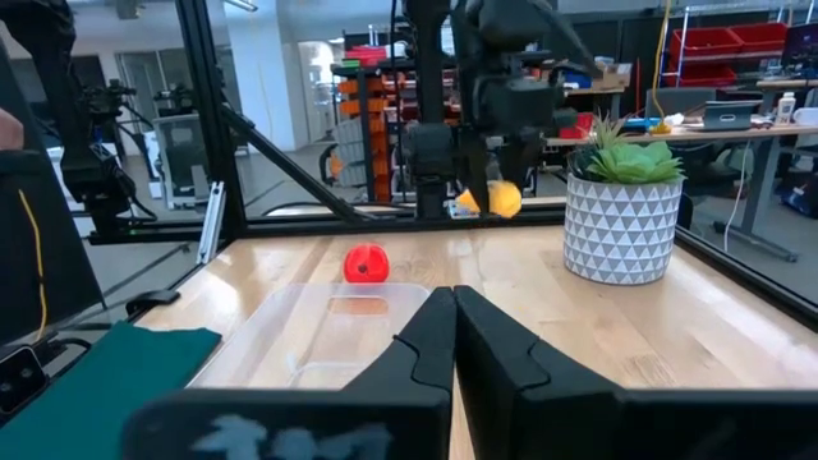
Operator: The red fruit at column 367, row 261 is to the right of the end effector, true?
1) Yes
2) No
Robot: 2
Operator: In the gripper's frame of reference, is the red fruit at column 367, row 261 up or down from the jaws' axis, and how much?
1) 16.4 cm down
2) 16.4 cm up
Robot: 1
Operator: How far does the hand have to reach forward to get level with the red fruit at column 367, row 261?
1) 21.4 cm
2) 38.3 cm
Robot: 2
